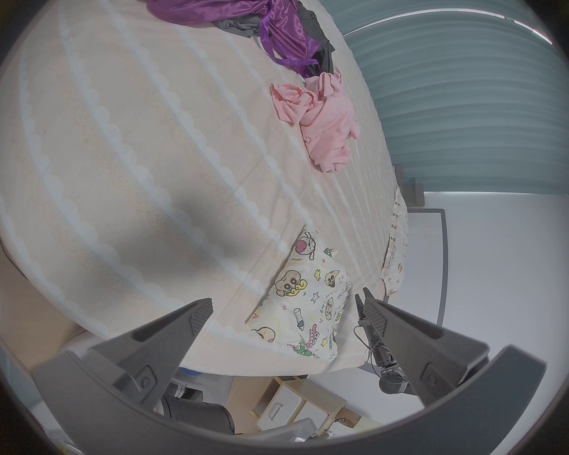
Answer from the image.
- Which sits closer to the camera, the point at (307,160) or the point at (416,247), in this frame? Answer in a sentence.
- The point at (307,160) is closest.
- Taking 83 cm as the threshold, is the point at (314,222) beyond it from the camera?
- no
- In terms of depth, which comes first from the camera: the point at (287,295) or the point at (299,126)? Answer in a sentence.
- The point at (287,295) is closer.
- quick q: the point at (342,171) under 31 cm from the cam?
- no
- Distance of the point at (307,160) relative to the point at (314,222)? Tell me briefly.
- Approximately 12.9 cm.
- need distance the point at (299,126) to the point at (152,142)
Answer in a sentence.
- I get 26.0 cm.
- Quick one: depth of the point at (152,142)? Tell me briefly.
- About 12.8 cm.
